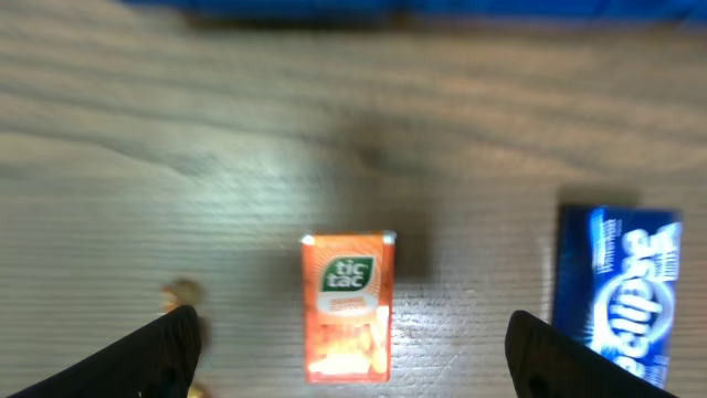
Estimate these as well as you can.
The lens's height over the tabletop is 0.157 m.
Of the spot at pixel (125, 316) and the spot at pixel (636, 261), the spot at pixel (125, 316) is lower.
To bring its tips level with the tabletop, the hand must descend 0.063 m.
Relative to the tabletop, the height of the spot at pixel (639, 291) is 0.024 m.
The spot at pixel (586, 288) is 0.016 m above the tabletop.
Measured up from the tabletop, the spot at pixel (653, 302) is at 0.026 m.
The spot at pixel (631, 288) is 0.023 m above the tabletop.
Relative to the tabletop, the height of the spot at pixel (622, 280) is 0.022 m.
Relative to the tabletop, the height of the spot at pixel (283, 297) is 0.000 m.
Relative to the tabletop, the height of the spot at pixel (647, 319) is 0.026 m.
